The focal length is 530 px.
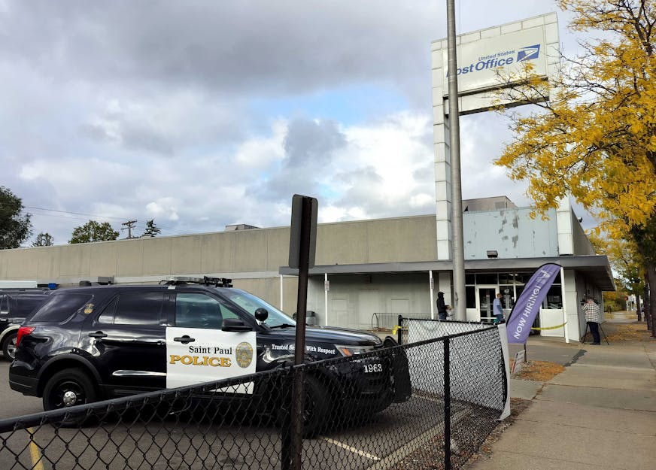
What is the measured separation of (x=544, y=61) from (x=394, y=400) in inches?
834

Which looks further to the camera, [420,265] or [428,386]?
[420,265]

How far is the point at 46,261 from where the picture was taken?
137 ft

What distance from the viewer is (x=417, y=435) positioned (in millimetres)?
5203

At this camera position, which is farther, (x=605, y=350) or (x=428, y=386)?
(x=605, y=350)

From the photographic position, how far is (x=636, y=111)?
8555mm

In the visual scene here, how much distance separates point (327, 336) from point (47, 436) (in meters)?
3.15

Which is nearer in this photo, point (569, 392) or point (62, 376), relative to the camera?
point (62, 376)

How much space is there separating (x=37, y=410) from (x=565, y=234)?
20210 millimetres

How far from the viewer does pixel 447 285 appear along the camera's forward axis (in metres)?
25.6

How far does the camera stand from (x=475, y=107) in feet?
79.3

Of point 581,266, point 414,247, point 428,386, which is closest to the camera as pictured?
point 428,386

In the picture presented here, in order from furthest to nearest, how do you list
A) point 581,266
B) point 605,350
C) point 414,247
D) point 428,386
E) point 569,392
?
1. point 414,247
2. point 581,266
3. point 605,350
4. point 569,392
5. point 428,386

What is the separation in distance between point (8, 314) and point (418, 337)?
10902mm

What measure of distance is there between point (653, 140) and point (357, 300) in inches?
830

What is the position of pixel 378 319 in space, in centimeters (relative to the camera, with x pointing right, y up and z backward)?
(264, -437, -2764)

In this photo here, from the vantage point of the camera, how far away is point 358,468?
4.61 metres

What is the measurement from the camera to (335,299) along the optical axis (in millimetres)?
29078

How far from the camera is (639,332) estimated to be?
2884 cm

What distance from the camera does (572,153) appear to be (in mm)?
9562

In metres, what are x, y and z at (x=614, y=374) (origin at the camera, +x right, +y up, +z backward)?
(6.32, -3.09, -11.75)

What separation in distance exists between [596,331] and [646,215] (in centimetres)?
1158

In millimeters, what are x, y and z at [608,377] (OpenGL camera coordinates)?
(5954, -3029, -11281)
